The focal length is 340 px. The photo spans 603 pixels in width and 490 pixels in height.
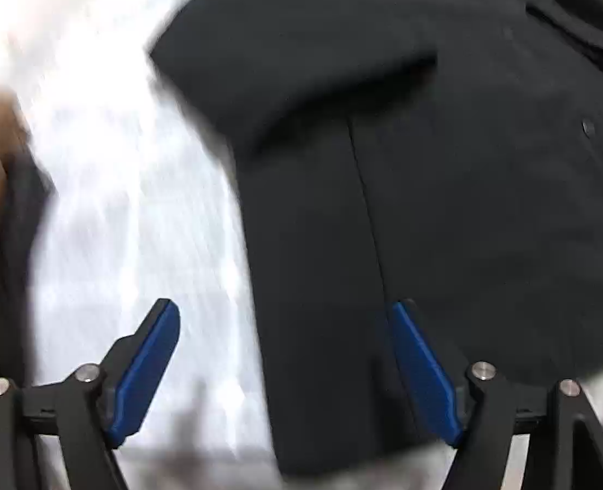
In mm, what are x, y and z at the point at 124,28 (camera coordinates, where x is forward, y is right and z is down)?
(345, -242, -297)

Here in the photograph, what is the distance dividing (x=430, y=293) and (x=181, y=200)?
0.165 meters

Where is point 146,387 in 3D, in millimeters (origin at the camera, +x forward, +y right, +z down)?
(82, -43, 41)

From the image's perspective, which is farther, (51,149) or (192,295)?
(51,149)

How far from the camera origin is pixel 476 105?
22.9cm

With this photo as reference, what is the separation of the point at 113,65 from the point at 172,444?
37.7 cm

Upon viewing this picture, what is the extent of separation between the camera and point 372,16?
27.5 centimetres

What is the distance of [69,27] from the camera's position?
1.277ft

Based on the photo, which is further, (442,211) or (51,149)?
(51,149)

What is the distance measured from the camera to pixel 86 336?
178 millimetres

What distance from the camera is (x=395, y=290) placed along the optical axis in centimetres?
17.5

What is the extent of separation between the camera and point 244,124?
223 millimetres

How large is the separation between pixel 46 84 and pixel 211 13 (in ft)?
0.804

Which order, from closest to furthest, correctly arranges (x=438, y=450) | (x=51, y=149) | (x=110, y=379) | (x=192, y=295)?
1. (x=110, y=379)
2. (x=438, y=450)
3. (x=192, y=295)
4. (x=51, y=149)

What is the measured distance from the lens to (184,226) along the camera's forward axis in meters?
0.205

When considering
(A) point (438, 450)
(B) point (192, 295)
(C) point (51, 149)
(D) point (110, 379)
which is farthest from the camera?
(C) point (51, 149)

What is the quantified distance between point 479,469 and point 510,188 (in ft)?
0.662

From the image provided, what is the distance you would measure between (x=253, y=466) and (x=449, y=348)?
120 millimetres

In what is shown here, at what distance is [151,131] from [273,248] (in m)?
0.153

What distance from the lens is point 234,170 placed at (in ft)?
0.716

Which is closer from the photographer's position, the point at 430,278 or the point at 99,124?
the point at 430,278

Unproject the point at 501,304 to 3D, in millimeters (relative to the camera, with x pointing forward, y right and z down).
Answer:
(166, 114, 35)

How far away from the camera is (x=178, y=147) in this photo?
23.4 cm
